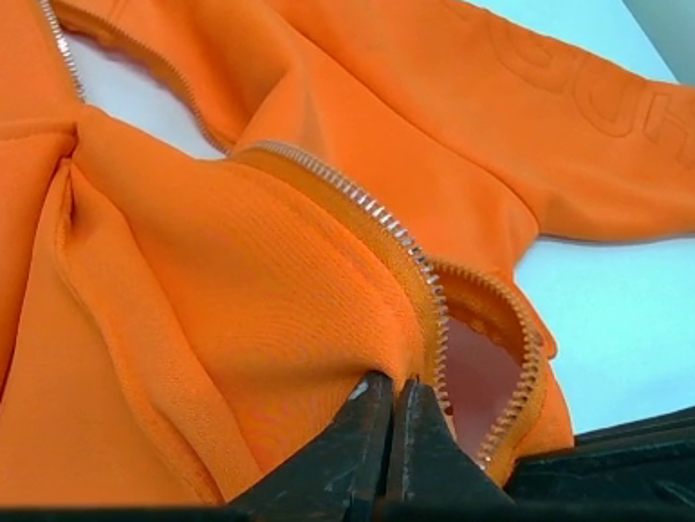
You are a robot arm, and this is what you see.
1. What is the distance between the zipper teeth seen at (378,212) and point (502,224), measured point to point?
Around 295 mm
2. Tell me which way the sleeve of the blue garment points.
To the right, but the garment is orange.
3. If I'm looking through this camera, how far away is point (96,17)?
Around 420 mm
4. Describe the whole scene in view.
An orange garment with a metal zipper is spread out, unzipped, on a pale surface, with one sleeve stretching toward the right. The dark jaws of a gripper reach in from the bottom and meet the fabric beside the zipper.
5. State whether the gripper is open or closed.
The gripper looks closed or nearly closed, with its jaw tips close together at the fabric.
